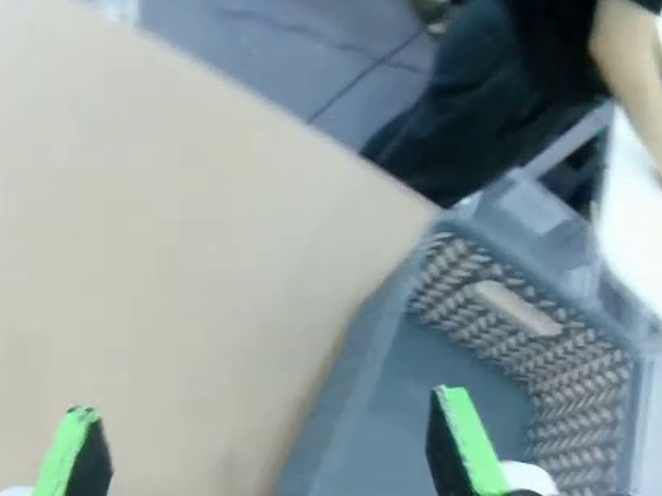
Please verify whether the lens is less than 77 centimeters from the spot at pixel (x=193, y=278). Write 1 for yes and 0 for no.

1

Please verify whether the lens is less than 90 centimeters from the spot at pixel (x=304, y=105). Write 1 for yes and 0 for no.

0

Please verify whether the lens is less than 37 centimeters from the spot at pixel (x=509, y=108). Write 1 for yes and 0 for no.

0

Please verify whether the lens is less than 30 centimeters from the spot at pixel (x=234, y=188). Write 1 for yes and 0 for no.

0

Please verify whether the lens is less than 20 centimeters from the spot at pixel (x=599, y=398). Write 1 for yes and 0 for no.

0

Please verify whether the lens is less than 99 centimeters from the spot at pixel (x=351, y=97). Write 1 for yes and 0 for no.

0

